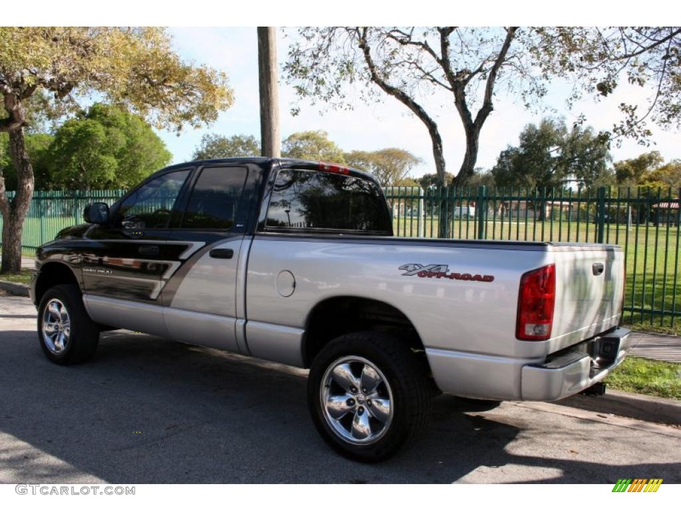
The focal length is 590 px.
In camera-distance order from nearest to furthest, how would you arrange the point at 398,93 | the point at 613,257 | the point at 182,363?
the point at 613,257 < the point at 182,363 < the point at 398,93

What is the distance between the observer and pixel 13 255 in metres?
13.3

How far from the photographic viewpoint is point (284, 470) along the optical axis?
3.72m

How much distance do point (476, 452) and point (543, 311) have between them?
1.39 m

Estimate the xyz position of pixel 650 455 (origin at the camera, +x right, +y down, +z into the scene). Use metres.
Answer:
(2.16, 1.40, 4.13)

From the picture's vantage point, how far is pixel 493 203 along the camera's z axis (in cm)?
912

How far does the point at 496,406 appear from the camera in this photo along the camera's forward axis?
16.9 ft

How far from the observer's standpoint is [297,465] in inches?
150

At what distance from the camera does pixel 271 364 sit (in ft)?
21.1

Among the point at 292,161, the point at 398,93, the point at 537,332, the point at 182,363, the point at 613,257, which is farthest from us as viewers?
the point at 398,93

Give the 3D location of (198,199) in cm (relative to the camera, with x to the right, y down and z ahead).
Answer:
(-123, -48, 511)

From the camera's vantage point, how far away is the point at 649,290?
11883 millimetres

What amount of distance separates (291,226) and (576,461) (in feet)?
8.93

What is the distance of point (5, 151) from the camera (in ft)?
168

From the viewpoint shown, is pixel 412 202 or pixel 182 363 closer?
pixel 182 363

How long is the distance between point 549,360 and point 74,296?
4.60 m

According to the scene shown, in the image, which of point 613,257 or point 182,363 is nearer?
point 613,257

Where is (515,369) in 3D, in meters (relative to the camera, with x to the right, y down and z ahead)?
(0.97, 0.64, 3.28)

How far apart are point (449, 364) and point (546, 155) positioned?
166 feet

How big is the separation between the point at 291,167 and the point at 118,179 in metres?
57.9

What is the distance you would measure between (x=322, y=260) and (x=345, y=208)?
4.76 ft

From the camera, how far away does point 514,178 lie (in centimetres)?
5147

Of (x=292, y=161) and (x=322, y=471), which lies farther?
(x=292, y=161)
